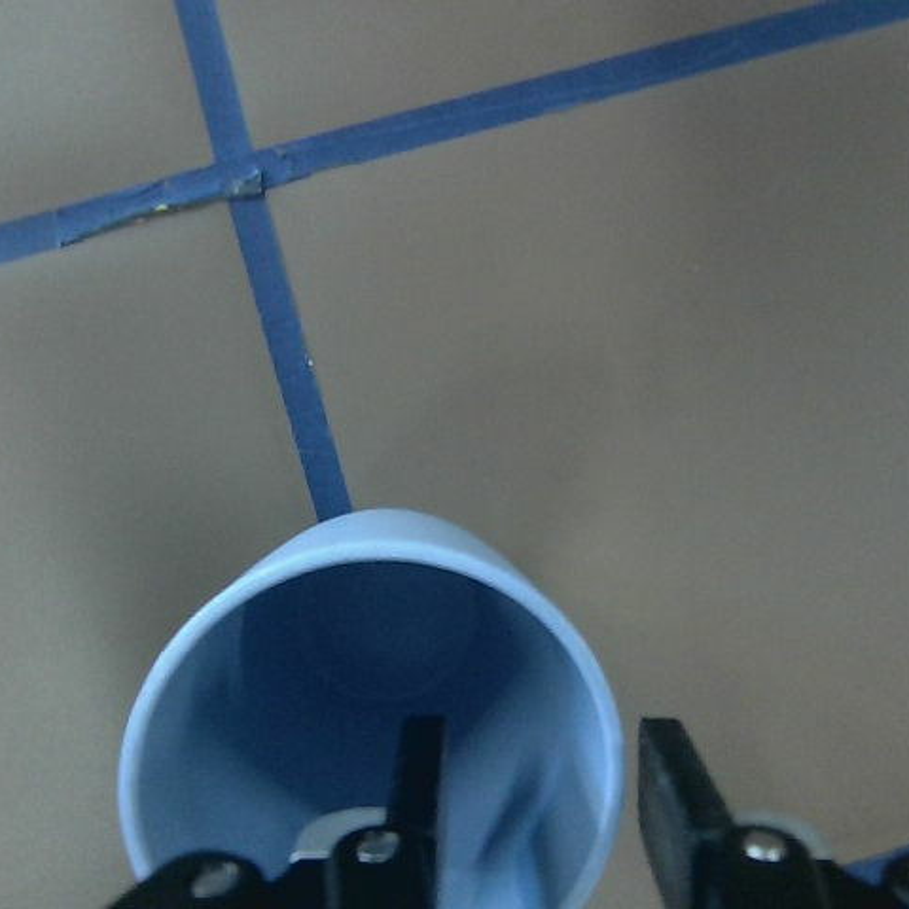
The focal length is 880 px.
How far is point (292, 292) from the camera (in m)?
0.235
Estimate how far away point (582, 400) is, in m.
0.242
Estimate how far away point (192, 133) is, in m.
0.230
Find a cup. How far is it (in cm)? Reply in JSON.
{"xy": [358, 728], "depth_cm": 22.5}
